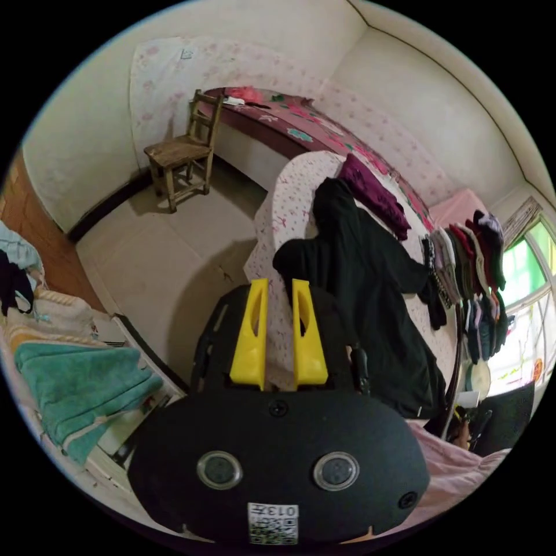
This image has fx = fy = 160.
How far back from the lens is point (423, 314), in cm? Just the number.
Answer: 53.8
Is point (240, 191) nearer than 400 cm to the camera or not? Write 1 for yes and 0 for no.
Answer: 1
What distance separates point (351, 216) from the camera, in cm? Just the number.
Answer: 40.8
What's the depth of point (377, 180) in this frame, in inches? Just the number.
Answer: 25.6
